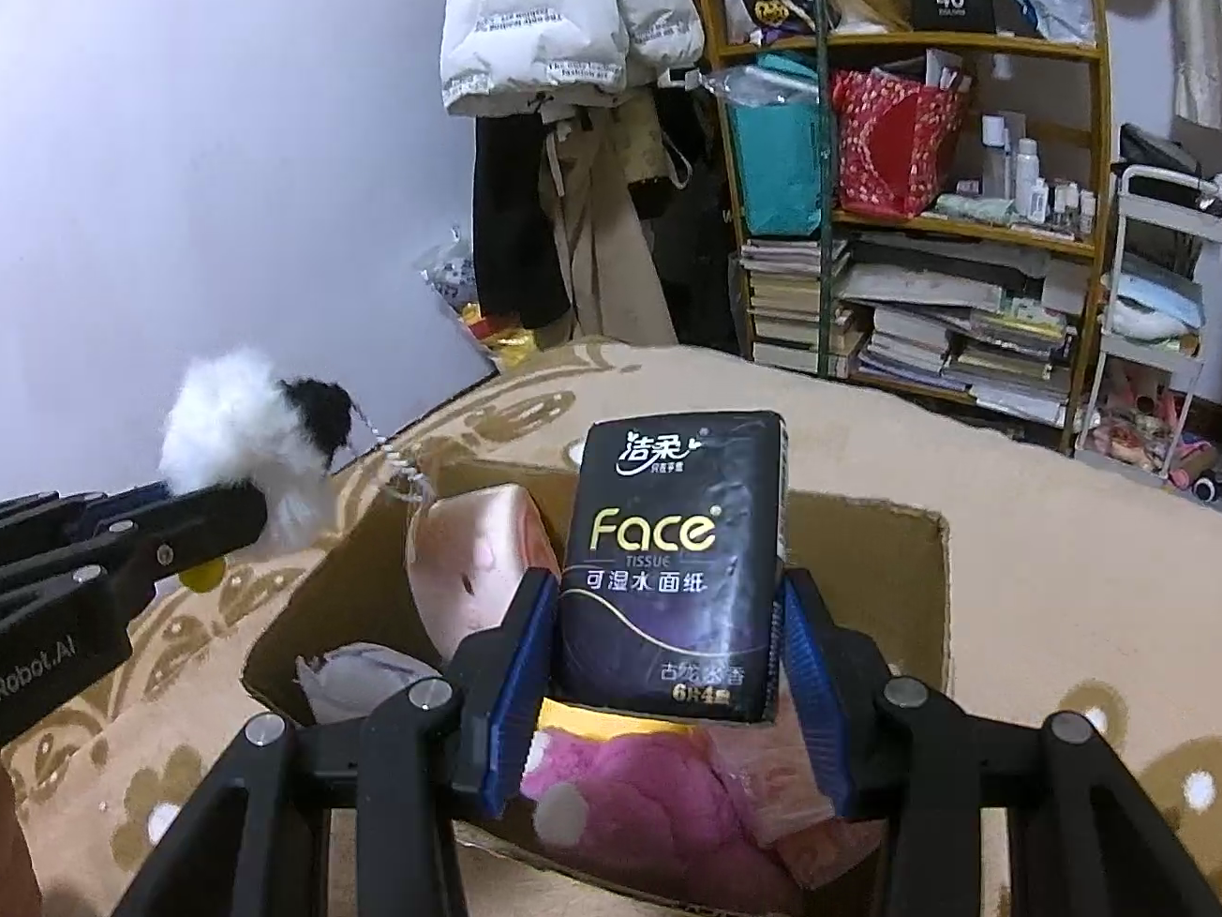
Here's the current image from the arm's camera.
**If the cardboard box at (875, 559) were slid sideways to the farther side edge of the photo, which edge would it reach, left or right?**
Left

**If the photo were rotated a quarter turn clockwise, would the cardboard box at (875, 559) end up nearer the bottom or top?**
Bottom

